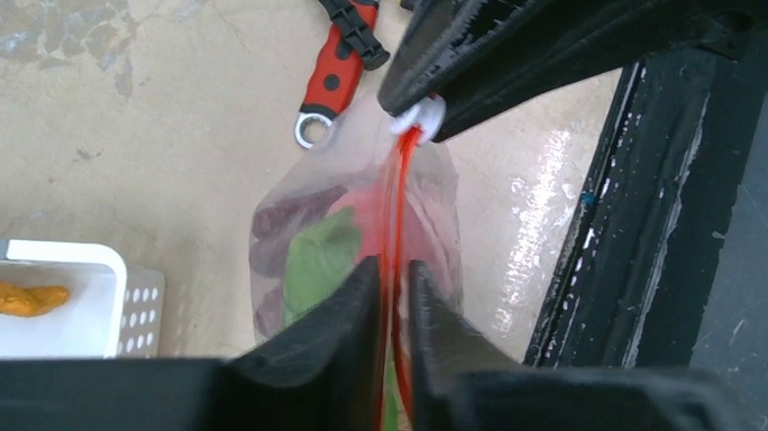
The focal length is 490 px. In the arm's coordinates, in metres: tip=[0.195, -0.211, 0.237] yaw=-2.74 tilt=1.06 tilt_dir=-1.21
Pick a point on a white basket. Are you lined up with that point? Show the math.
White basket: at (117, 290)
Where the gripper would land if lowered vertically: (383, 284)
Offset right in the image ≈ -0.152 m
Offset up in the image ≈ -0.007 m
Image right, in the arm's axes = (cos(yaw), sin(yaw)) = (cos(-2.74), sin(-2.74)) = (-0.920, -0.391)
Image up, in the arm's axes = (-sin(yaw), cos(yaw)) = (0.391, -0.920)
Move = offset right × image right + offset up × image up = -0.152 × (-0.920, -0.391) + (-0.007) × (0.391, -0.920) = (0.137, 0.066) m
New position = tip + move = (0.195, -0.211) + (0.137, 0.066) = (0.332, -0.145) m
Distance to move = √(0.137² + 0.066²) = 0.152 m
Lined up (within 0.02 m)? 0.152 ≥ 0.02, so no
